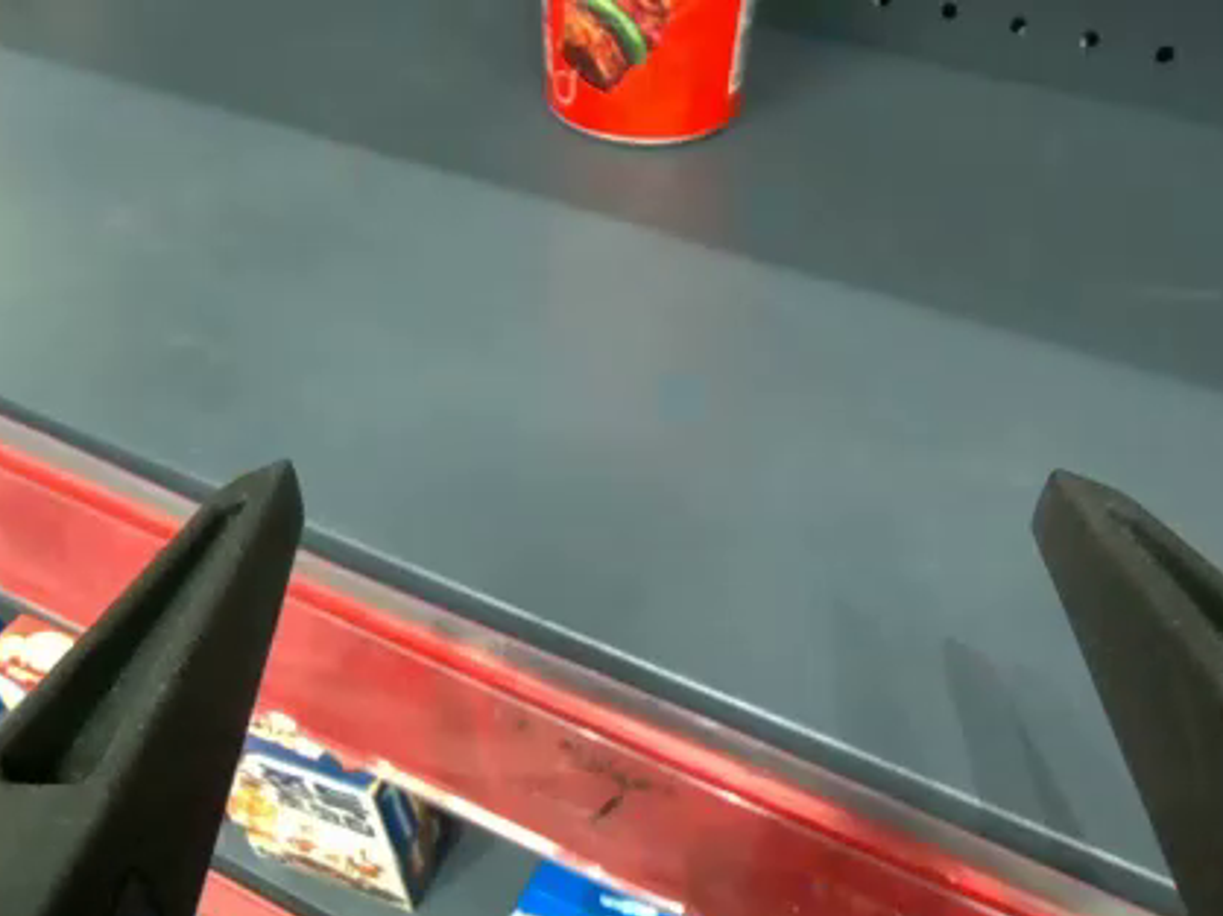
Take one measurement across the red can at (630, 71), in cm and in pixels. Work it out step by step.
True size ≈ 6.0 cm
Endpoints: (548, 71), (741, 71)
Apparent size = 741 - 548 = 193 px
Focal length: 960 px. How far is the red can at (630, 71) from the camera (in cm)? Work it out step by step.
Distance = focal length × true size / apparent size = 960 × 6.0 / 193 = 29.8 cm
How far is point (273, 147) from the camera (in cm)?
28.4
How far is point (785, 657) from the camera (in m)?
0.18
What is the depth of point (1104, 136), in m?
0.32
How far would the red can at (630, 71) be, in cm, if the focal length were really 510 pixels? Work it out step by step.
Distance = focal length × true size / apparent size = 510 × 6.0 / 193 = 15.9 cm
